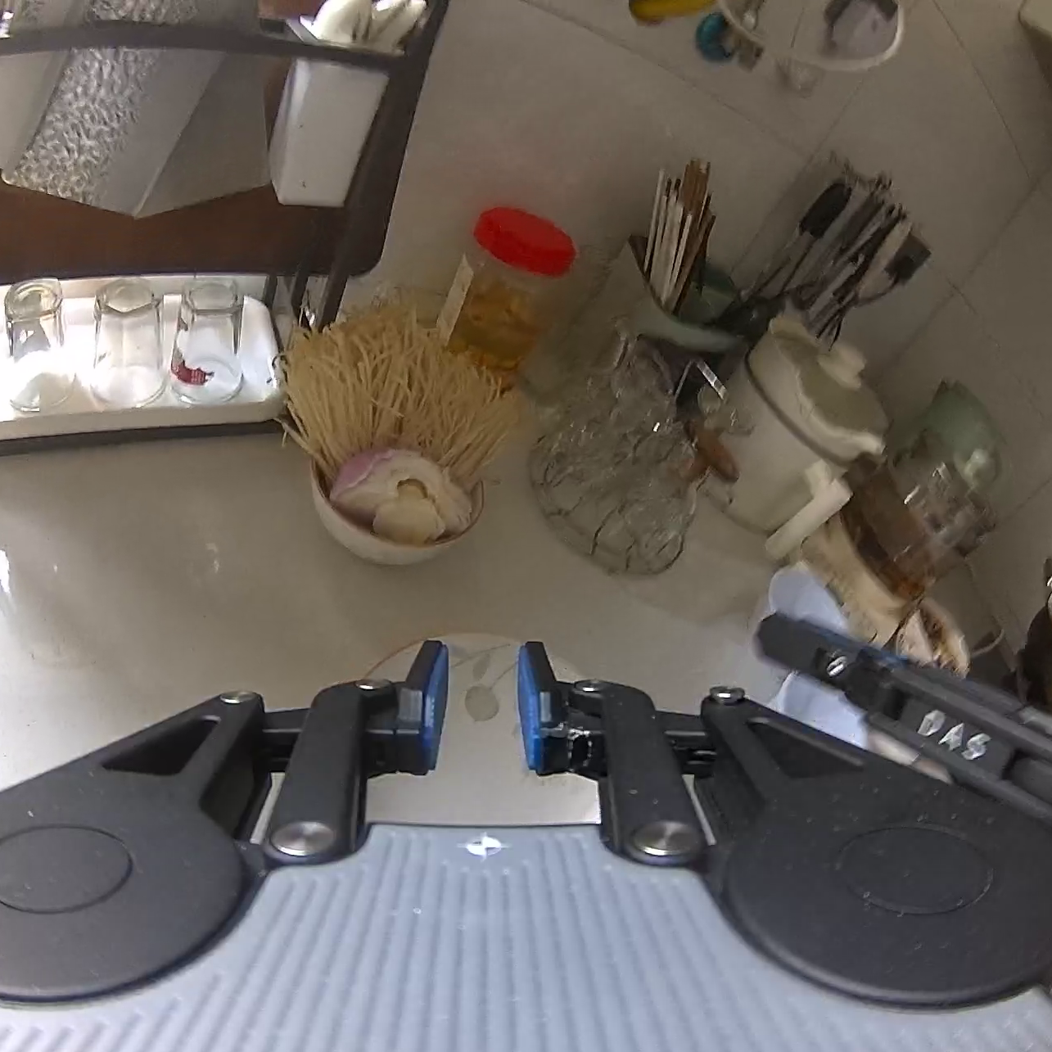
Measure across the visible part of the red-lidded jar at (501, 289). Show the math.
Real size ~ 9.2 cm
Endpoints: (457, 272), (552, 310)
Apparent size = sqrt((552 - 457)**2 + (310 - 272)**2) = 102 px
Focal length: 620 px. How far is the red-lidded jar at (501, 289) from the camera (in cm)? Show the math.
Distance = focal length * real size / apparent size = 620 * 9.2 / 102 = 55.9 cm
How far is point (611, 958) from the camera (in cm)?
4.3
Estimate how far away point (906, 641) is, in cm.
59.2
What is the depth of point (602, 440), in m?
0.459
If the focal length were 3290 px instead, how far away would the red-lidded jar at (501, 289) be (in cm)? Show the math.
Distance = focal length * real size / apparent size = 3290 * 9.2 / 102 = 296.7 cm
